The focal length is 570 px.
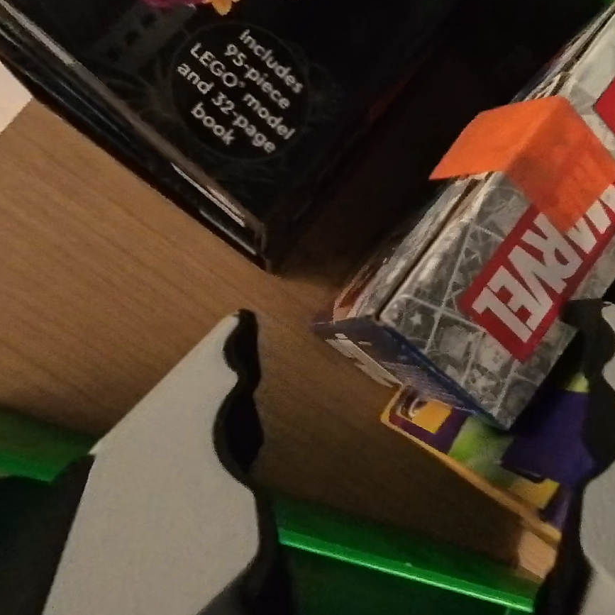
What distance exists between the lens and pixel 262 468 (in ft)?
0.879

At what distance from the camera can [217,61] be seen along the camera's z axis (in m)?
0.158

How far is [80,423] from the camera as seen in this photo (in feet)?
0.864

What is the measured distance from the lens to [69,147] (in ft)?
0.881

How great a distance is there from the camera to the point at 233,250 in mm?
272

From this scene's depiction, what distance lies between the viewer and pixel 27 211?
26.6 centimetres

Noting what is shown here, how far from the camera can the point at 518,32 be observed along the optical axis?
9.32 inches

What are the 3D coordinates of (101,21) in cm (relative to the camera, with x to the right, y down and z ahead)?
(-4.5, -6.6, 15.6)

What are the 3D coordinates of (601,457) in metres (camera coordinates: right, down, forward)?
(0.055, 0.028, 0.095)

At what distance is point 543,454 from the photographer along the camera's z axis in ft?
0.431

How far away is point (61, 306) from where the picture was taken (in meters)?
0.265
